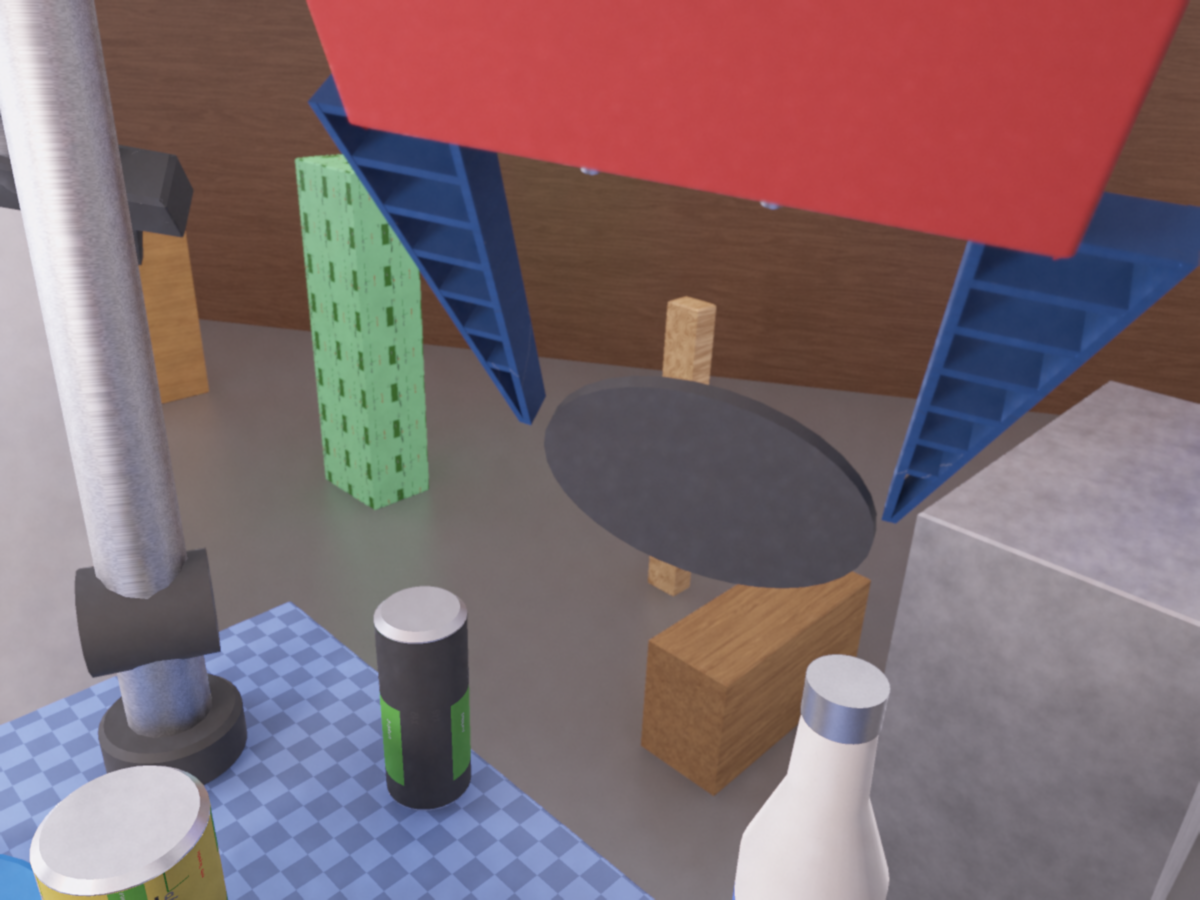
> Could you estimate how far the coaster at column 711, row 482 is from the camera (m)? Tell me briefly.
I'd say 0.276 meters.
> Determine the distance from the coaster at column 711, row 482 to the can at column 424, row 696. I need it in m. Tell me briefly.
Somewhere around 0.323 meters.
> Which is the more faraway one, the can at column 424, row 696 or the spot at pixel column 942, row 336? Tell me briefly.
the can at column 424, row 696
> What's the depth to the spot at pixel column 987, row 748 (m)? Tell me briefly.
1.294 meters.
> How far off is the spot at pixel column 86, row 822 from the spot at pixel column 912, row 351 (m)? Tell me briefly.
3.448 meters or so.
